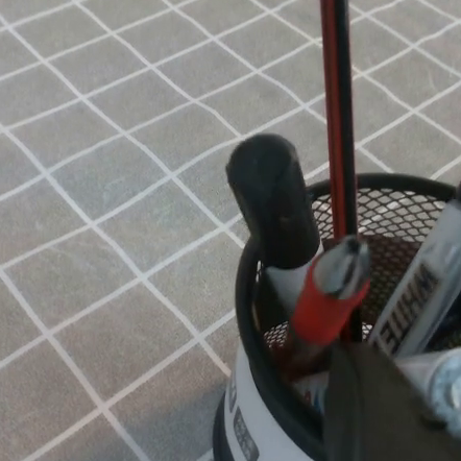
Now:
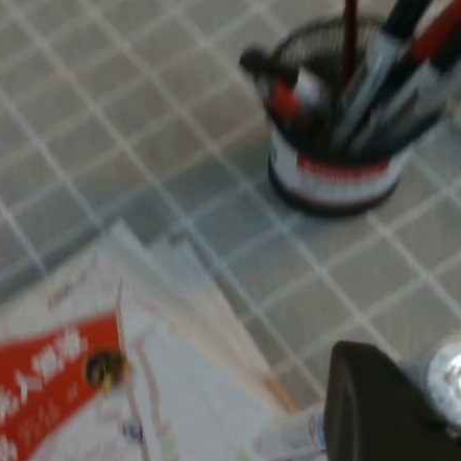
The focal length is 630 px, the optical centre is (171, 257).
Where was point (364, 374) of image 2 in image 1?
on the gripper
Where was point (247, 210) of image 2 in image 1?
out of view
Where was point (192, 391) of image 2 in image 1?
out of view
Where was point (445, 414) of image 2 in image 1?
on the gripper
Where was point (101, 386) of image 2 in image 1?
out of view
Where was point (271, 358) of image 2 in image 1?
out of view
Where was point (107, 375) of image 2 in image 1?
out of view
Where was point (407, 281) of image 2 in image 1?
out of view
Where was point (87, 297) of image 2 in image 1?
out of view
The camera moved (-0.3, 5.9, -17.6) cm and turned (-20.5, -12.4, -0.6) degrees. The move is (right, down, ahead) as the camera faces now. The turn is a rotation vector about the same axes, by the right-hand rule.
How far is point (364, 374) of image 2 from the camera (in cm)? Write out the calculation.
Same point in image 1: it moves with the camera, so can't triangulate
Estimated depth ≈ 9.6 cm
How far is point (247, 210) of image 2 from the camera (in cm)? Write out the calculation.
Same point in image 1: out of view, so can't triangulate
Estimated depth ≈ 40.3 cm
